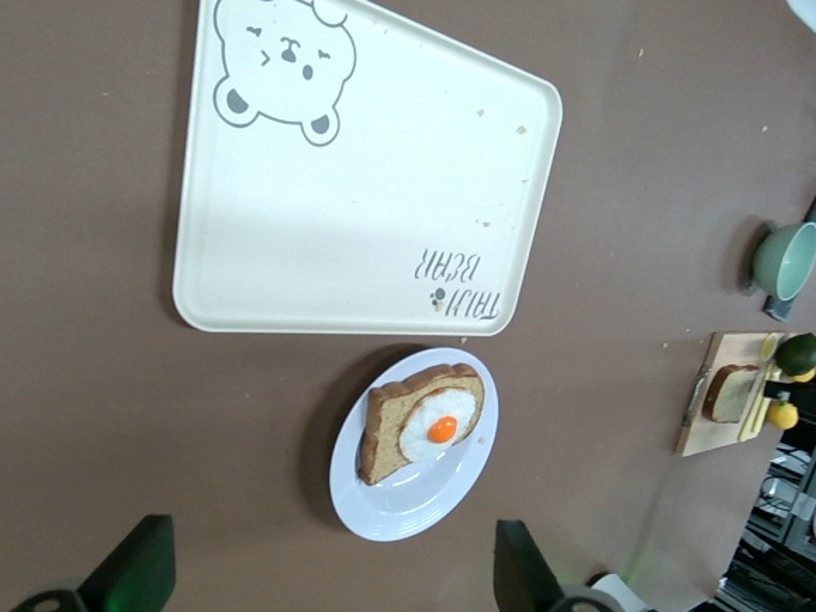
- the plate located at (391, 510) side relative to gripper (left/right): Right
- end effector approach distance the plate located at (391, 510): 40.8 cm
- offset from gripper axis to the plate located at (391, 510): Right by 3.3 cm, then down by 15.2 cm
